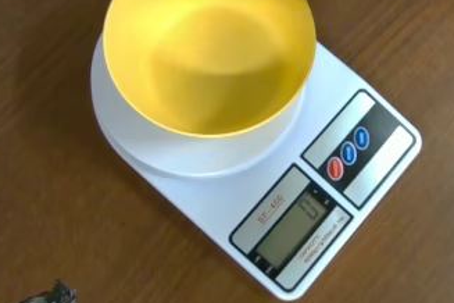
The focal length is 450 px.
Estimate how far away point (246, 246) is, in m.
0.296
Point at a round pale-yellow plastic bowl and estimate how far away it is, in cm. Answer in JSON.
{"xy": [210, 28], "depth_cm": 29.9}
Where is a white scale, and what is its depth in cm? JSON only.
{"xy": [278, 188], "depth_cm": 30.4}
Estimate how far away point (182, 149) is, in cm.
28.8
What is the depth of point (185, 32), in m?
0.297
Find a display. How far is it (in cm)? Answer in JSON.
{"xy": [301, 217], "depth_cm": 30.5}
